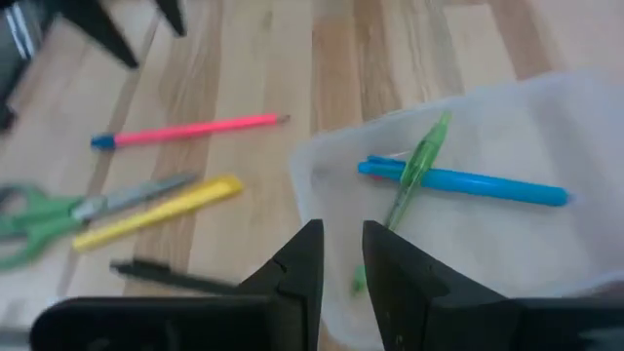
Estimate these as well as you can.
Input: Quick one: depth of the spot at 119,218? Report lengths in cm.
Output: roughly 25.1cm
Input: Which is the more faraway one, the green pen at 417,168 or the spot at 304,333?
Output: the green pen at 417,168
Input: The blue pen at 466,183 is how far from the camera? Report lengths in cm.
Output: roughly 21.1cm
